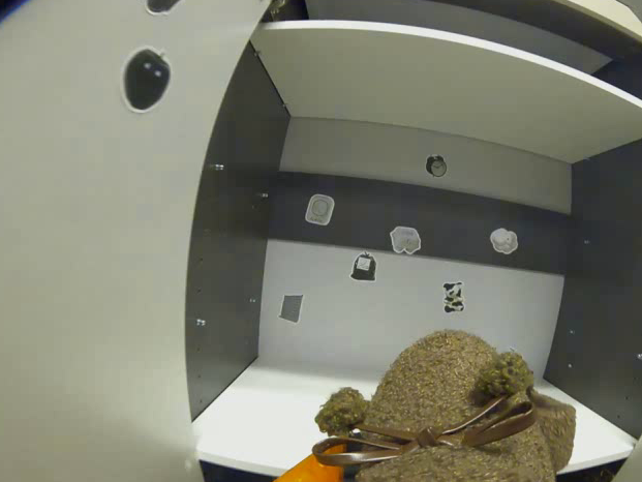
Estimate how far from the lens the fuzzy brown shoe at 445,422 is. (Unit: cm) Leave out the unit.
10.1
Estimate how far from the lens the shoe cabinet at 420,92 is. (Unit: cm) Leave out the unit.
38.8
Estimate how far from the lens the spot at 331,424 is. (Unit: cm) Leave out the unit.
11.9
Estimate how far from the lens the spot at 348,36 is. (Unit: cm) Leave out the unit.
29.2
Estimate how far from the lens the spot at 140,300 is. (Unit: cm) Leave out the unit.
17.9
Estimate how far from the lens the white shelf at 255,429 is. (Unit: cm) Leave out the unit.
28.3
